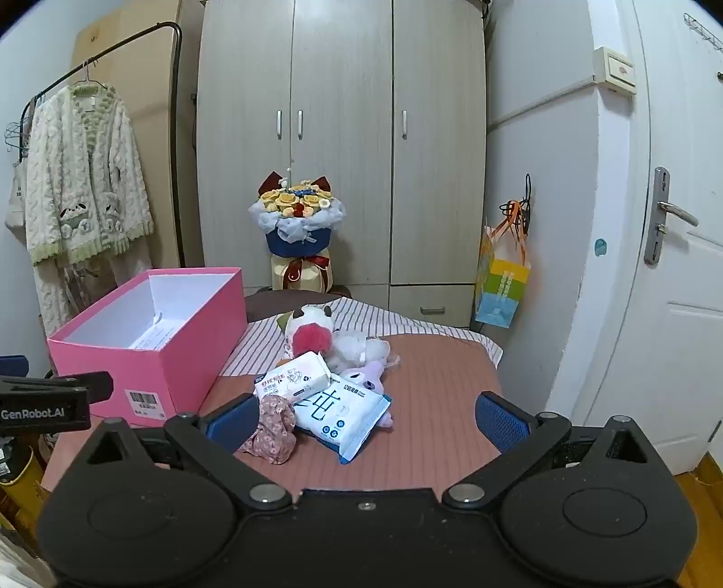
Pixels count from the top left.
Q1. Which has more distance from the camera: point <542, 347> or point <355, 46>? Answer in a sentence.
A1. Ranking point <355, 46> and point <542, 347> by depth, the farther comes out as point <355, 46>.

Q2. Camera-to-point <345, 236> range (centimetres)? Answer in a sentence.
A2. Point <345, 236> appears at a camera distance of 117.1 cm.

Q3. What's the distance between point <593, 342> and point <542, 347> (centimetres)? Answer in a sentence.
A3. The estimated distance from point <542, 347> to point <593, 342> is 14.0 cm.

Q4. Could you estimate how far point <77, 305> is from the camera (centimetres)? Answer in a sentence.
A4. Judging by eye, point <77, 305> is 119.9 cm from the camera.

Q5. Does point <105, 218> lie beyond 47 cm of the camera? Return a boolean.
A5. true

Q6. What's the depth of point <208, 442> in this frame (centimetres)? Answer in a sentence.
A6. From the lens, point <208, 442> is about 7.3 cm away.

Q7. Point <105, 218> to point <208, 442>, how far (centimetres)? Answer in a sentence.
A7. Point <105, 218> and point <208, 442> are 127.9 cm apart.

